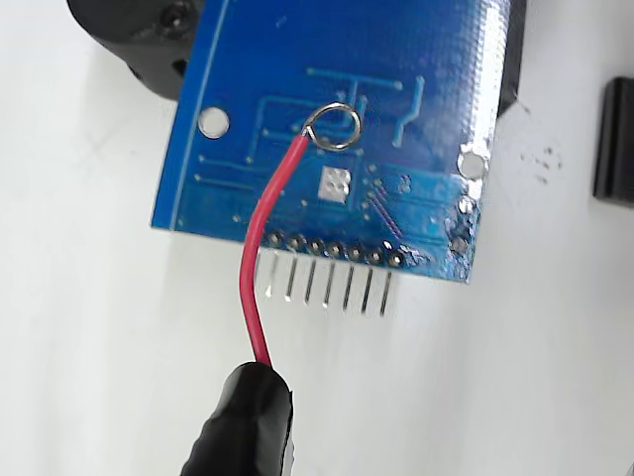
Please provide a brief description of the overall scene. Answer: A blue circuit board with a row of metal pins lies on a white surface, with black objects around it. A black tool enters from the bottom, and a red wire-like piece with a metal loop at its end extends from it over the board.
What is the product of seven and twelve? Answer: Eighty-four
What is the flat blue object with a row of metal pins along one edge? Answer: It is a printed circuit board.
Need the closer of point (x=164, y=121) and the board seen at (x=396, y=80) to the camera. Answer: the board seen at (x=396, y=80)
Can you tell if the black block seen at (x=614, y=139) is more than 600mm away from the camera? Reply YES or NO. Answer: NO
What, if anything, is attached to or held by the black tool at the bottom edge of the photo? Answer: A red wire-like piece ending in a bare metal loop extends from the black tool.
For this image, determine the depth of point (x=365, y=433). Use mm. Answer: 260mm
